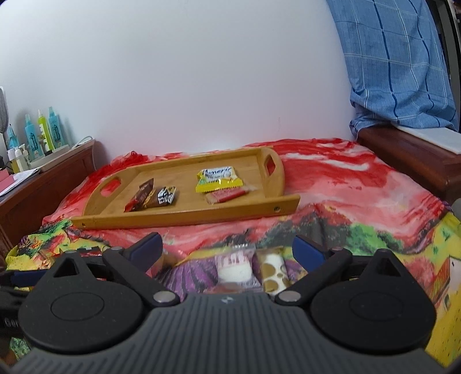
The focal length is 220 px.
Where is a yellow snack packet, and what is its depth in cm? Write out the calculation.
Position in the image: (218, 178)
Edge pixels: (198, 182), (236, 175)
Span in pixels = sqrt((236 - 198)**2 + (182 - 175)**2) = 39 px
Physical span ~ 6.5 cm
Depth = focal length * physical span / span in pixels = 220 * 6.5 / 39 = 36.7 cm
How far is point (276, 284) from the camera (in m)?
0.174
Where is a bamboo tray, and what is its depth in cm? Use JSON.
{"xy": [192, 212], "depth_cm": 28.3}
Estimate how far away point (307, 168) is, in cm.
41.5
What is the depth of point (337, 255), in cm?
8.1
